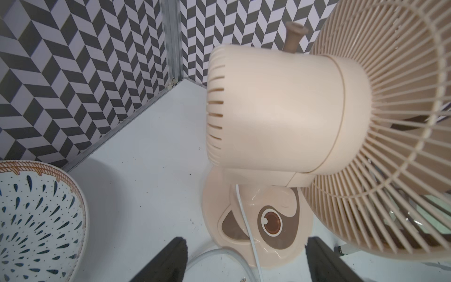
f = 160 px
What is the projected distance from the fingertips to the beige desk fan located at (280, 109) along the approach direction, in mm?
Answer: around 42mm
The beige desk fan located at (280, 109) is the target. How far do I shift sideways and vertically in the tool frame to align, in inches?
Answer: right: 1.3in; up: 2.4in
